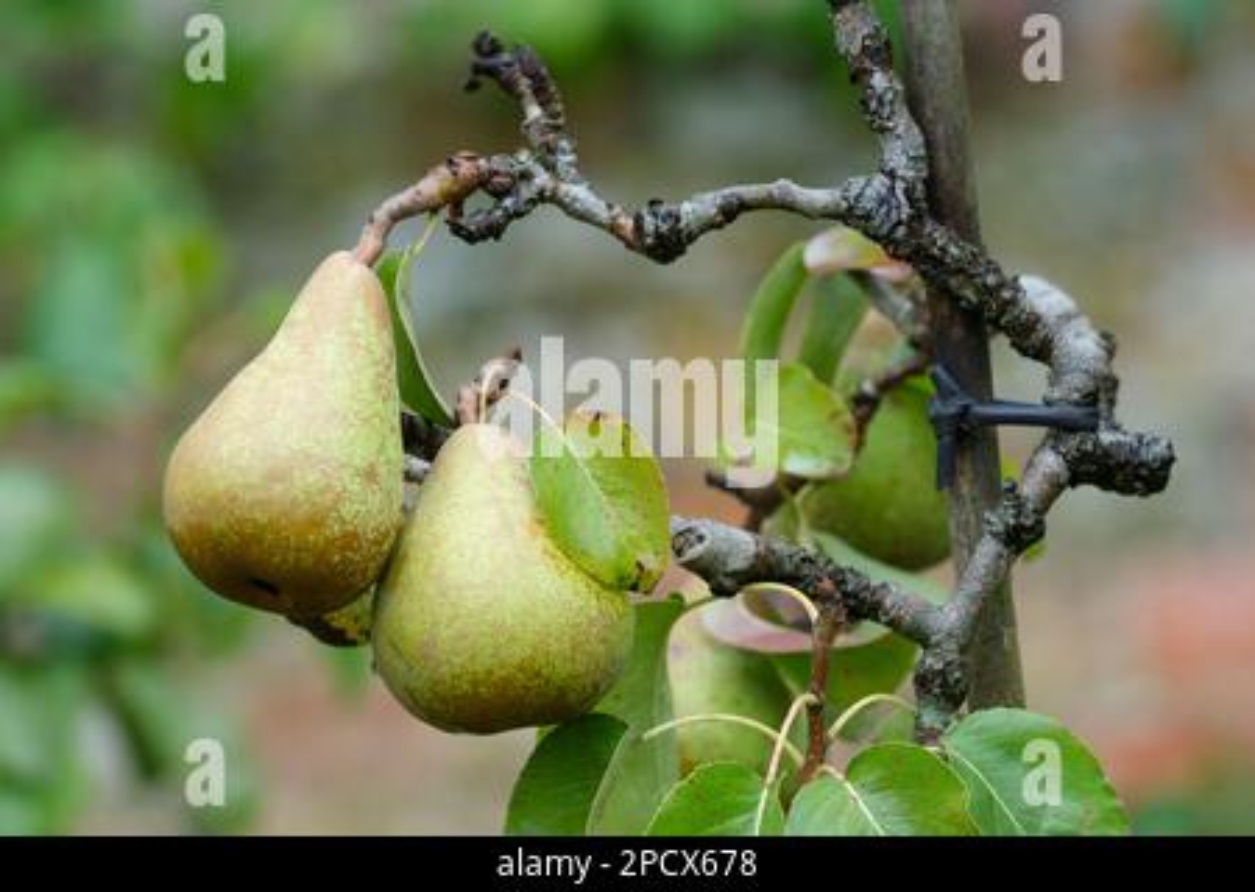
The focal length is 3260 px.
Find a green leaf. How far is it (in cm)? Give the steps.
Location: (640, 714)
Edges: (626, 834), (662, 600)
Size in pixels = √((662 − 626)² + (834 − 600)²) = 237 px
Real size ≈ 6.5 cm
Distance = focal length × real size ÷ size in pixels = 3260 × 6.5 ÷ 237 = 89.4 cm
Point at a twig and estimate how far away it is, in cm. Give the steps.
Location: (821, 684)
Edges: (810, 779), (835, 595)
Size in pixels = √((835 − 810)² + (779 − 595)²) = 186 px
Real size ≈ 4.9 cm
Distance = focal length × real size ÷ size in pixels = 3260 × 4.9 ÷ 186 = 85.9 cm
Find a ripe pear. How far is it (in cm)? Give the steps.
Location: (299, 458)
Edges: (252, 606), (361, 263)
Size in pixels = √((361 − 252)² + (606 − 263)²) = 360 px
Real size ≈ 9.0 cm
Distance = focal length × real size ÷ size in pixels = 3260 × 9.0 ÷ 360 = 81.5 cm
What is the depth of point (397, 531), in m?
0.834
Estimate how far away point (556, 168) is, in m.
0.867
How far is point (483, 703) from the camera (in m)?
0.818
